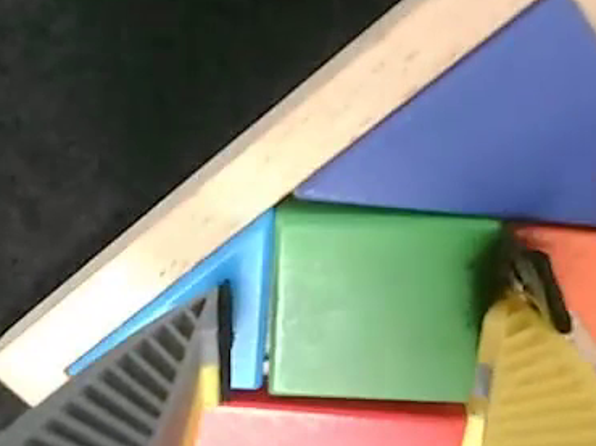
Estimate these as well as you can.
Tap the green square on its side farthest from the blue triangle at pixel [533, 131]. Does it scoot left or right as the camera sees it? -> right
If the image were rotated 180 degrees, which side of the green square would the blue triangle be on, left or right? -> left
In top-left-origin pixel coordinates, would checking whether the y of the green square is below the y of the blue triangle numerically return true? -> no
Discarding the one that sits higher in the picture, which of the blue triangle or the green square is kept? -> the green square
